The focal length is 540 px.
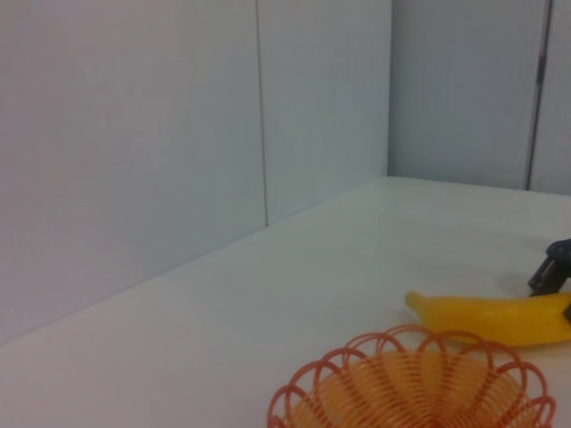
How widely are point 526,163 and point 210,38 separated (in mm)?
574

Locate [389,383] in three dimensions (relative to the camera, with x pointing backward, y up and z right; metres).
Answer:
(-0.349, -0.107, 0.070)

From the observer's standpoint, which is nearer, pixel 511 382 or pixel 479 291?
pixel 511 382

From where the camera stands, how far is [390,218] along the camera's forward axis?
77.9cm

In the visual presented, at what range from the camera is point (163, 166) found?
1.940 ft

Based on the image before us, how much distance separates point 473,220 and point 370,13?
38.6 cm

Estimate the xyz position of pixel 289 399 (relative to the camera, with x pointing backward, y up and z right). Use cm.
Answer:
(-30.6, -10.3, 0.6)

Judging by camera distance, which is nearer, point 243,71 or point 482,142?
point 243,71

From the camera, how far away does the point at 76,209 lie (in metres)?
0.52

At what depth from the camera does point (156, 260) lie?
60.6cm

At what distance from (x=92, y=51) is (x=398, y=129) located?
65.0 cm

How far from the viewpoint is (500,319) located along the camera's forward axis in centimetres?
43.2

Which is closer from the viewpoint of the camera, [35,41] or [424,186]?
[35,41]

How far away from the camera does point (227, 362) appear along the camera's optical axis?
435 mm

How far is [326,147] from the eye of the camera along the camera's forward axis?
854 mm

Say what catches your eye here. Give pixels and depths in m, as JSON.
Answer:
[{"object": "banana", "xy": [499, 316], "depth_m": 0.433}, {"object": "basket", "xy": [418, 382], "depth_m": 0.352}, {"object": "grey panelled wall", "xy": [178, 135], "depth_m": 0.602}]

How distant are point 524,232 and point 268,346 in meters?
0.41

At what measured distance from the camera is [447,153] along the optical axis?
97.7cm
